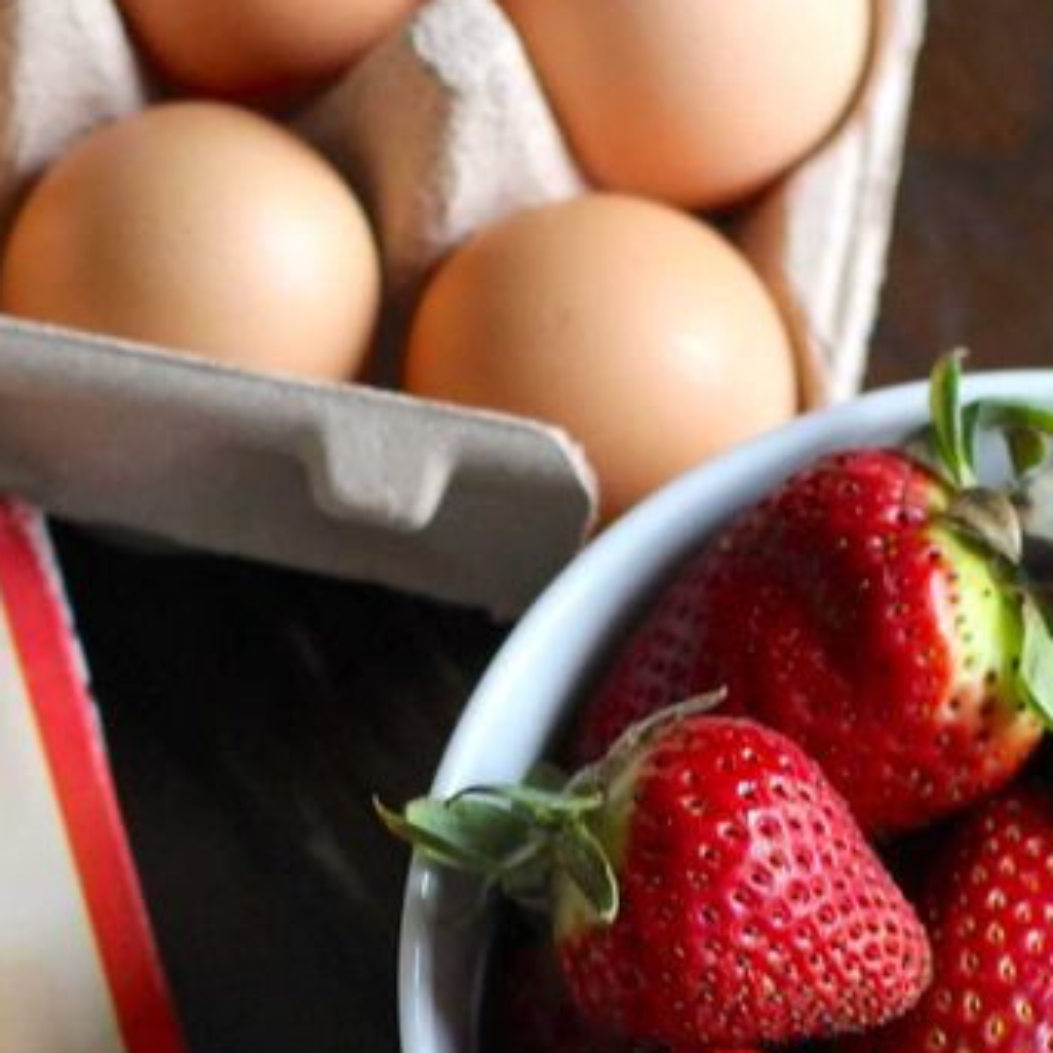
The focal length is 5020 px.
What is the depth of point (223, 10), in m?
0.563
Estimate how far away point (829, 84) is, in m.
0.560
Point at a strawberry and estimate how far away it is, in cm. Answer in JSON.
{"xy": [694, 888], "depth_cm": 49.7}
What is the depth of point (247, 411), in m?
0.523
